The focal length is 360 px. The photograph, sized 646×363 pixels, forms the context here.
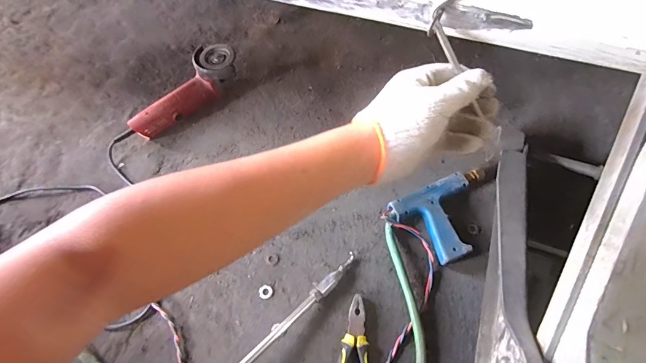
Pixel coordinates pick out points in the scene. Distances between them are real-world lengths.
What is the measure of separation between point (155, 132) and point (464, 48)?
0.780 m

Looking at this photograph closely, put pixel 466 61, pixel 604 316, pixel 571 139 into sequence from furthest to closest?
pixel 466 61, pixel 571 139, pixel 604 316

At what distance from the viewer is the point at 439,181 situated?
2.389 ft

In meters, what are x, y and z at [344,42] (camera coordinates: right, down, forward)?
(0.059, -0.374, 0.977)

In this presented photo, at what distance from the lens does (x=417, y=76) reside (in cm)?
33.2

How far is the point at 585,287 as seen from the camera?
17.51 inches

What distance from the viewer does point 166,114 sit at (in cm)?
80.0

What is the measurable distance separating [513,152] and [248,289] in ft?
1.874

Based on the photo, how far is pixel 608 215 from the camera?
0.443 metres

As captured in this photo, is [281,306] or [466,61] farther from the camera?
[466,61]

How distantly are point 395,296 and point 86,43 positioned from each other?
39.64 inches

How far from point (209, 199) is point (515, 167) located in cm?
60.5

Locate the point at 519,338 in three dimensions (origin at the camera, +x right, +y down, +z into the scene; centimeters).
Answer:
(25.7, 20.6, 47.6)

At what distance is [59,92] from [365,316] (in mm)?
893

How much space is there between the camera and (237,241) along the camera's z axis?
0.960ft

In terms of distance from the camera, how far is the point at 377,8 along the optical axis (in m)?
0.353

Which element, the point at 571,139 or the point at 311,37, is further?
the point at 311,37

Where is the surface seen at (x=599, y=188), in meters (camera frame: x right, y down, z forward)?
(0.355, 0.009, 0.467)

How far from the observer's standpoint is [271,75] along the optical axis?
927mm

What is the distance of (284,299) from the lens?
0.657 metres

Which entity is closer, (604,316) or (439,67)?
(439,67)

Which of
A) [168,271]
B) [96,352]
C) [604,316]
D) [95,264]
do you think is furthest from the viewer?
[96,352]
